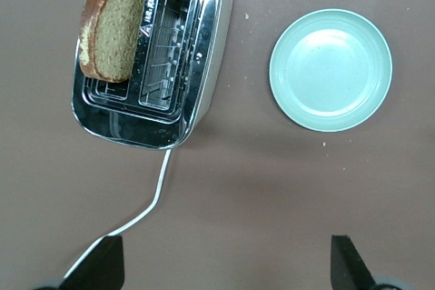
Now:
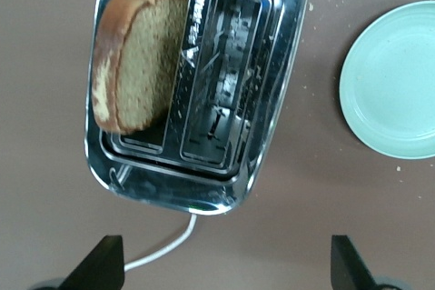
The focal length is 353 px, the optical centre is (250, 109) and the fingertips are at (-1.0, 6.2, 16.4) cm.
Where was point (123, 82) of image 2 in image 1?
[99, 39]
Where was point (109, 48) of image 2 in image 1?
[91, 15]
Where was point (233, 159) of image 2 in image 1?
[176, 104]
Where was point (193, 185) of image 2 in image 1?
[148, 124]
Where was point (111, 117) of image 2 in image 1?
[90, 62]
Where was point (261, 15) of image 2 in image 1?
[191, 3]
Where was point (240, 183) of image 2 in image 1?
[181, 122]
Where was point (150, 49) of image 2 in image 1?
[119, 24]
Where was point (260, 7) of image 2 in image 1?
out of view
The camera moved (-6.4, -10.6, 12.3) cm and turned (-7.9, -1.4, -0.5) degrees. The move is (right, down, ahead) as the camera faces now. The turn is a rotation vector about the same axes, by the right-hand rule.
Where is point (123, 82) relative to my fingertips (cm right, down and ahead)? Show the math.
In image 1: (99, 39)
Lens distortion: small
With the camera's turn undone = (99, 39) rotated by (7.9, 1.4, 0.5) degrees = (104, -14)
Disparity in y = -14 - 82 = -96 px
Pixels from centre = -14 - 109 = -123 px
Depth = (focal length · move down - pixels from centre · move ahead) / disparity = (353 · (-10.6) - (-123) · 12.3) / (-96) = (-3741.8 - (-1512.9)) / (-96) = -2228.9 / (-96) = 23.2 cm
Right of the camera = (x - centre x) · depth / focal length = (123 - 250) · 23.2 / 353 = -8.3 cm
Down from the camera = (y - centre y) · depth / focal length = (82 - 109) · 23.2 / 353 = -1.8 cm
From the fingertips = (right, down, depth) - fingertips = (-8.3, -1.8, 23.2) - (-1.0, 6.2, 16.4) = (-7.3, -8.0, 6.8) cm
Would the fingertips close on that exact spot? no
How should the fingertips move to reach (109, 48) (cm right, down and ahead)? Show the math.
In image 1: (91, 15)
Lens distortion: small
With the camera's turn undone = (91, 15) rotated by (7.9, 1.4, 0.5) degrees = (95, -40)
Disparity in y = -40 - 48 = -88 px
Pixels from centre = -40 - 109 = -149 px
Depth = (focal length · move down - pixels from centre · move ahead) / disparity = (353 · (-10.6) - (-149) · 12.3) / (-88) = (-3741.8 - (-1832.7)) / (-88) = -1909.1 / (-88) = 21.7 cm
Right of the camera = (x - centre x) · depth / focal length = (109 - 250) · 21.7 / 353 = -8.7 cm
Down from the camera = (y - centre y) · depth / focal length = (48 - 109) · 21.7 / 353 = -3.7 cm
From the fingertips = (right, down, depth) - fingertips = (-8.7, -3.7, 21.7) - (-1.0, 6.2, 16.4) = (-7.7, -9.9, 5.3) cm
Would the fingertips close on that exact spot? no
